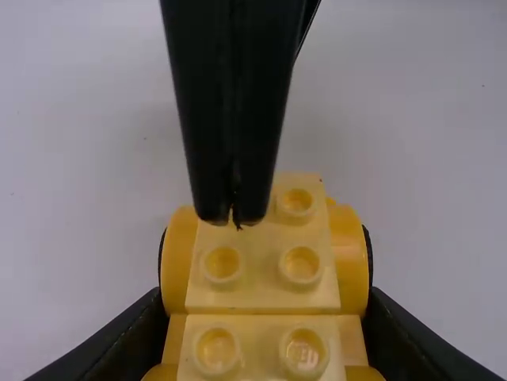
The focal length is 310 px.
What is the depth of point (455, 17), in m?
0.241
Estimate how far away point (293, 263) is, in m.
0.068
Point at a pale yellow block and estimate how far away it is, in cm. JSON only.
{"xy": [242, 274], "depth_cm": 6.4}
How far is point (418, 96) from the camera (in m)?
0.176
